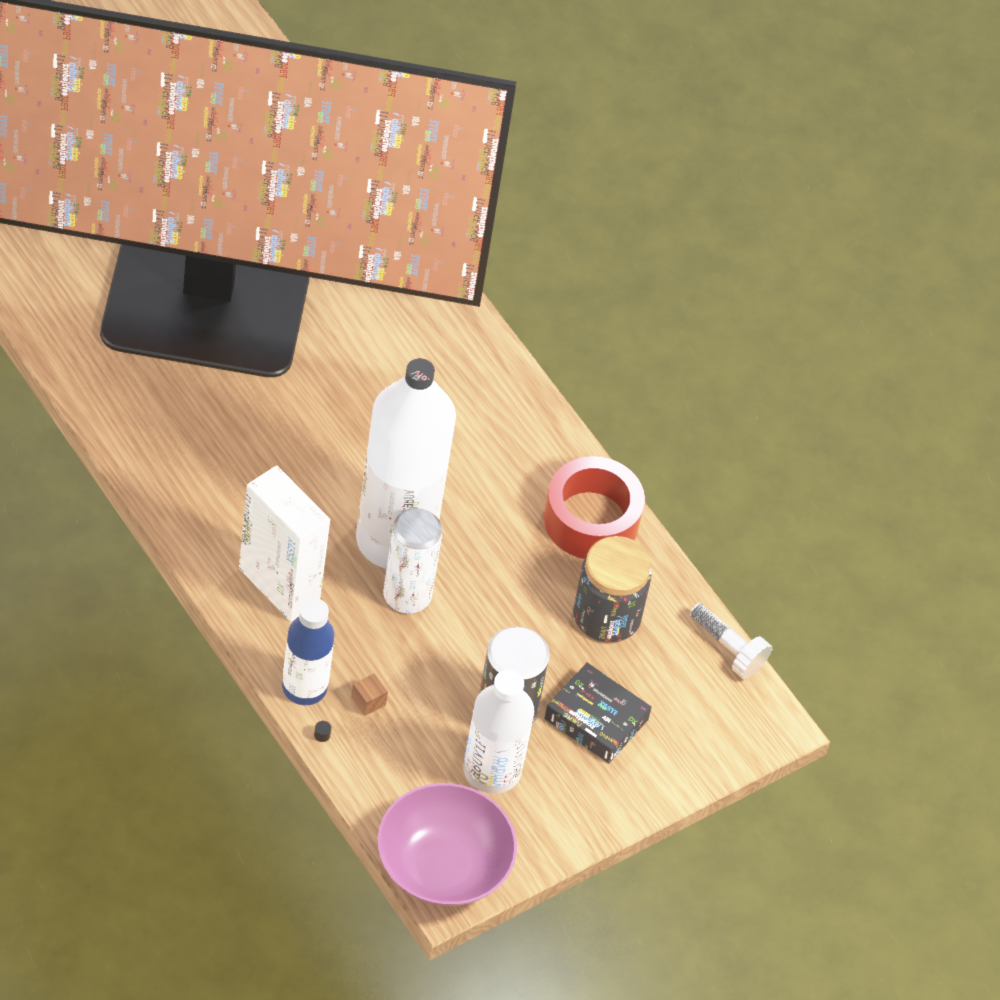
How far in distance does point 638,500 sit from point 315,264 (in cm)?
44.8

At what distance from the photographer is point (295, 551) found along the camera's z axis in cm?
461.4

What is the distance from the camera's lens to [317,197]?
4758 mm

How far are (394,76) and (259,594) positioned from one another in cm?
59.1

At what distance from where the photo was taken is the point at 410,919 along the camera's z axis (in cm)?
452.9

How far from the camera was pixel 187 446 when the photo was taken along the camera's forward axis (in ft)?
15.874

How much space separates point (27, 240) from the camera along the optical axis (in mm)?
4980

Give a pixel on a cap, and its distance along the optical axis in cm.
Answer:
(322,731), 462.6 cm

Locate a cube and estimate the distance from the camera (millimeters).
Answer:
(369,694), 4644 millimeters

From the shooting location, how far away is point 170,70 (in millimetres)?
4619

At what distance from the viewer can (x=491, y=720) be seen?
4.520m

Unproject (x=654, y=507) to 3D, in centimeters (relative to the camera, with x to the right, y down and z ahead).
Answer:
(20.6, 1.0, 579.8)

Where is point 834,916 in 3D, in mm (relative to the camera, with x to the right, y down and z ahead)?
(421, 524, 5466)

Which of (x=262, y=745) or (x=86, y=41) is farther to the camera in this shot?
(x=262, y=745)

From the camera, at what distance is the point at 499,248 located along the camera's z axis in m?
6.022

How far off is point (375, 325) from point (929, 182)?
1.446 meters

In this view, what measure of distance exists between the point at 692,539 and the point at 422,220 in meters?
1.125

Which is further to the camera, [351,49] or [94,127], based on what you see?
[351,49]

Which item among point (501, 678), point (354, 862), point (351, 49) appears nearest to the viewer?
point (501, 678)
